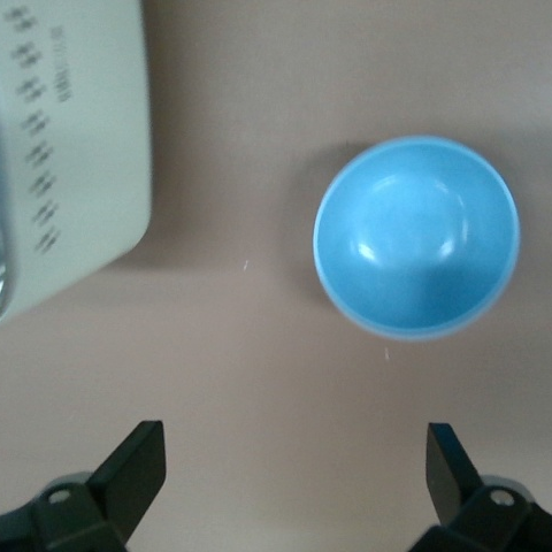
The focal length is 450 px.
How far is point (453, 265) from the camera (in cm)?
32.9
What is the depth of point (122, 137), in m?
0.263
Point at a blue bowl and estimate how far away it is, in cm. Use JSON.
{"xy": [418, 223], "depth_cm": 32.7}
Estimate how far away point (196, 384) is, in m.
0.392
